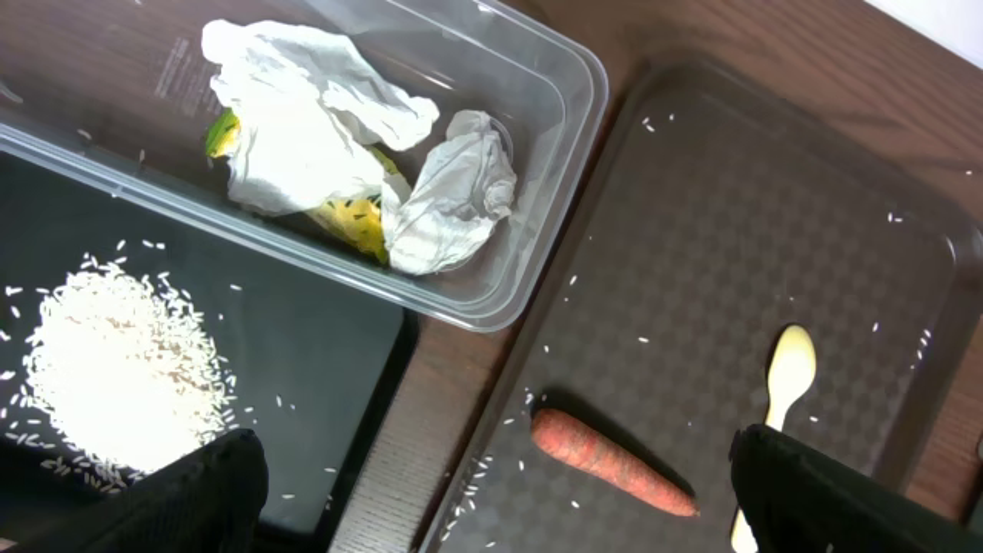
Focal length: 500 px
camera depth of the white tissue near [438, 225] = 259mm.
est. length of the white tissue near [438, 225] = 90mm.
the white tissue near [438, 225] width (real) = 49mm.
